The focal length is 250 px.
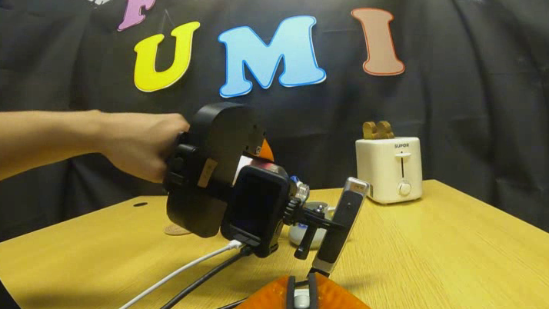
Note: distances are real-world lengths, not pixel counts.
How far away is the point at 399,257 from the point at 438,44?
32.58 inches

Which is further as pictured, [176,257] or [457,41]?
[457,41]

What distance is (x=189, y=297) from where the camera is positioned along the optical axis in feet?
0.745

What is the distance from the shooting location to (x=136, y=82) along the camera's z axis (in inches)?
32.20

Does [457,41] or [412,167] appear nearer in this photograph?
[412,167]

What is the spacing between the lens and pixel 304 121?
2.424 feet

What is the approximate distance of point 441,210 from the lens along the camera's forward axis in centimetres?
39.7

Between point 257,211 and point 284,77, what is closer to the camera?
point 257,211

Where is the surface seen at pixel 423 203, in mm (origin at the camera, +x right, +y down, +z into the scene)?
(327, 119, 460)

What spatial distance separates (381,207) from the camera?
18.90 inches

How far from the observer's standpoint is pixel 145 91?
0.813 meters

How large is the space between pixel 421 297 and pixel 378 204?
1.170ft

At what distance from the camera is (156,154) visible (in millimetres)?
195

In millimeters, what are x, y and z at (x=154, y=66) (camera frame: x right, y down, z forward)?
(-464, -387, 808)

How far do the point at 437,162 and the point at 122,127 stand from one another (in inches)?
32.27

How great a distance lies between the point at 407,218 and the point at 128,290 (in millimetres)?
477

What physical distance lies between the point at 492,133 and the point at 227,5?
105.9 cm

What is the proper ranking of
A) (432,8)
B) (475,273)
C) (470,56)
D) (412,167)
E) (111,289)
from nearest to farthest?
1. (475,273)
2. (111,289)
3. (412,167)
4. (470,56)
5. (432,8)

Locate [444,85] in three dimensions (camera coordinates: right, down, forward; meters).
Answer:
(0.552, -0.274, 0.644)

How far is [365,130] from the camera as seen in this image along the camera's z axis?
616mm

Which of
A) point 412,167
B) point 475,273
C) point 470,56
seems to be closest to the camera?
point 475,273

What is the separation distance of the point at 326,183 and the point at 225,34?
68.4cm

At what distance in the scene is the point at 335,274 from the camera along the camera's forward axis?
25.3 centimetres
